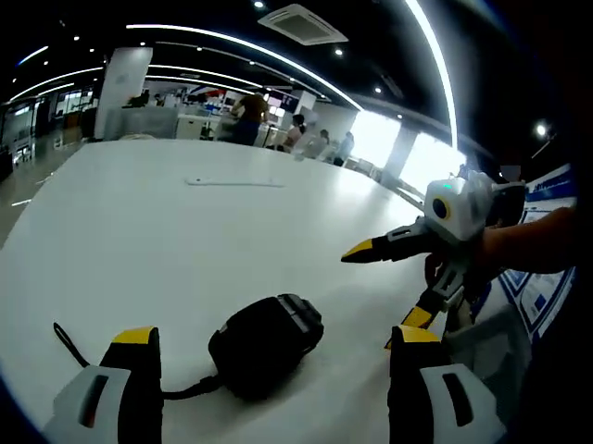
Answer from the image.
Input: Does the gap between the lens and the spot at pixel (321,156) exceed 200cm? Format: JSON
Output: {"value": true}
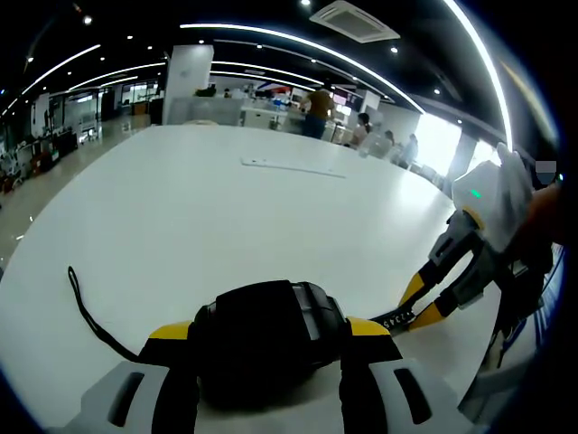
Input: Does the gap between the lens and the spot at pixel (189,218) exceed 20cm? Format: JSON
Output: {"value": true}
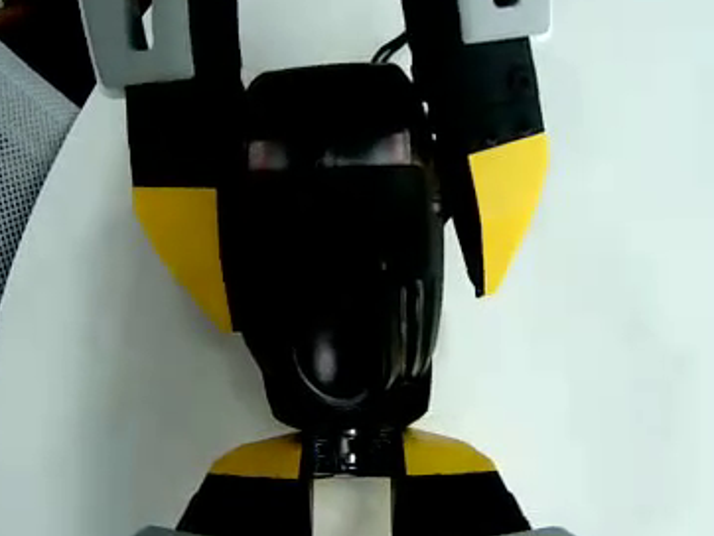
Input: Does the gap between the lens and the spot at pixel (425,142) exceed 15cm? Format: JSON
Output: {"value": false}
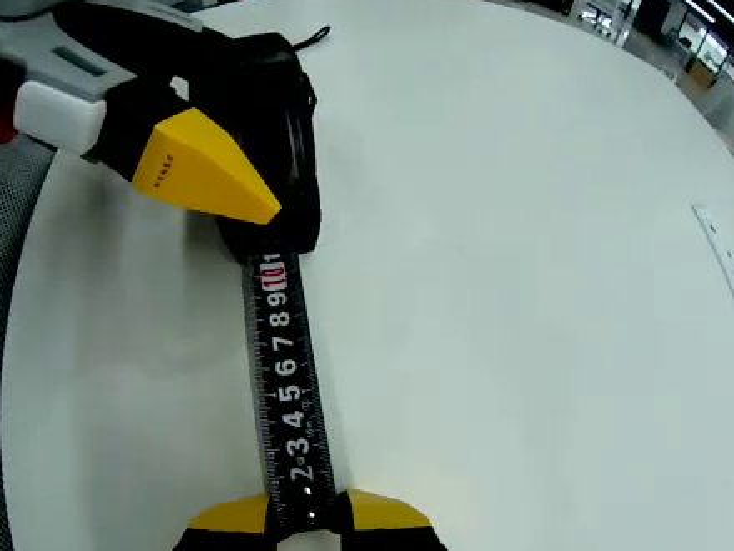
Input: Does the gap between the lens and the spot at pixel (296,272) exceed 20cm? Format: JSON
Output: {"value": false}
